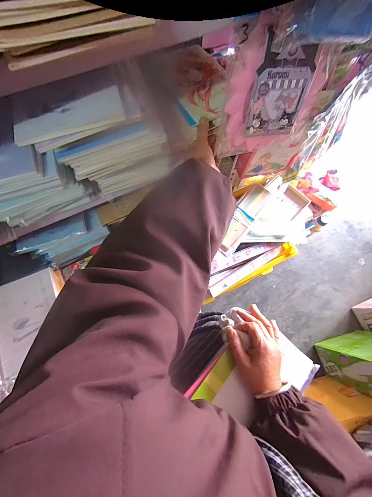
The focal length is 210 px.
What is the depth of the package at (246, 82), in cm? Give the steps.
Opposite edges: (264, 24), (219, 158)
True size ≈ 24.0 cm
Size in the image = sqrt((264 - 219)^2 + (158 - 24)^2) = 141 px
Distance = focal length * true size / size in the image = 210 * 24.0 / 141 = 35.7 cm
